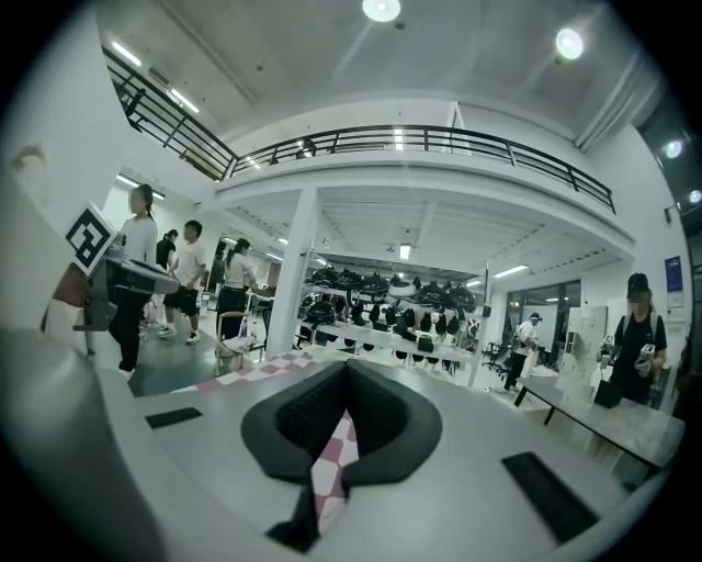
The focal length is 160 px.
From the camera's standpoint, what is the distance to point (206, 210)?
3059 millimetres

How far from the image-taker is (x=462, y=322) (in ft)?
6.050

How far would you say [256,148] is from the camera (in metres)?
5.452

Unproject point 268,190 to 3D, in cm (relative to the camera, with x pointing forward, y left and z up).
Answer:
(220.4, 118.0, 129.1)

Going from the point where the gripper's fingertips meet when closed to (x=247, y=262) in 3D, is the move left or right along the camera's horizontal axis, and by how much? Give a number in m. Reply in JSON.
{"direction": "left", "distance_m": 1.262}

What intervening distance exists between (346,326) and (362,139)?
8.970ft

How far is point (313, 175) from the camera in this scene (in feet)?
6.524

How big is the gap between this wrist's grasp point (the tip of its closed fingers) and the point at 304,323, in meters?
1.819

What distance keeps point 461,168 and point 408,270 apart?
1327mm

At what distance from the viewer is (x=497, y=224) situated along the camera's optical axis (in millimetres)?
2049

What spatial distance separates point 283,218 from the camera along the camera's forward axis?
3811 millimetres

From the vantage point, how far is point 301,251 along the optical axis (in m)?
1.855

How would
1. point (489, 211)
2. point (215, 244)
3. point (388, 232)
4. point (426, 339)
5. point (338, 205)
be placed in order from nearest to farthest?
point (426, 339), point (489, 211), point (338, 205), point (388, 232), point (215, 244)

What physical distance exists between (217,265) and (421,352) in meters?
5.835

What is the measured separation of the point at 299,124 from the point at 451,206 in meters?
5.708

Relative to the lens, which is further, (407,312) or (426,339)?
(407,312)

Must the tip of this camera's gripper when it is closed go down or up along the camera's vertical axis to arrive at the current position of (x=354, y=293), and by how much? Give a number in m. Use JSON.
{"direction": "down", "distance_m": 0.119}

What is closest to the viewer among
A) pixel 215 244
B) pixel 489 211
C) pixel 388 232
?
pixel 489 211

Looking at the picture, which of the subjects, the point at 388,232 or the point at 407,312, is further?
the point at 388,232

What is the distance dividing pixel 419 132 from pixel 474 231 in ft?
6.125

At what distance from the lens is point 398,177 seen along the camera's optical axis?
1645mm

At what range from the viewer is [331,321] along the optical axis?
1.928 metres

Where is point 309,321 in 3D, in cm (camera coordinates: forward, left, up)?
(176.9, 40.7, -48.7)

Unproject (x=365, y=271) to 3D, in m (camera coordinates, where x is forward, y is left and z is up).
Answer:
(2.574, -0.291, 0.077)

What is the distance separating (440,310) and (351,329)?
0.992m

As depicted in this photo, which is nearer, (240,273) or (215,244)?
(240,273)

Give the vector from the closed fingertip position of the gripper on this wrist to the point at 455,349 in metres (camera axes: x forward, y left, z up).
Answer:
(1.391, -1.155, -0.719)
